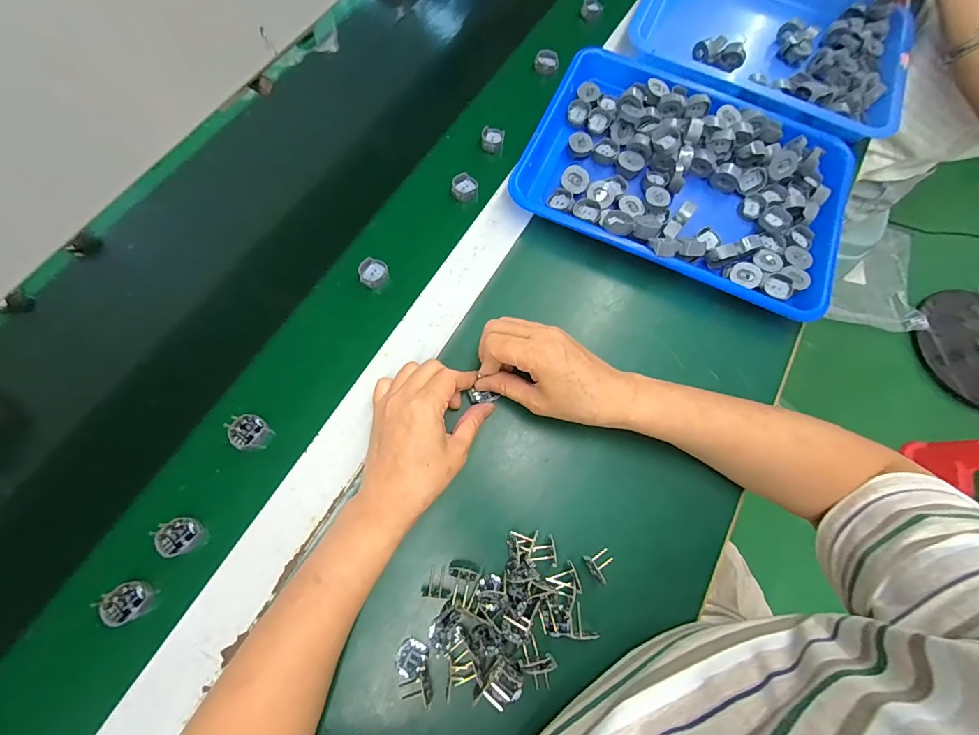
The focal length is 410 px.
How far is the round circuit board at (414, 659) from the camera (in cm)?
30.7
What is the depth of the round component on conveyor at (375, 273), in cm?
41.4
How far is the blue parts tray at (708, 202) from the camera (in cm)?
44.7
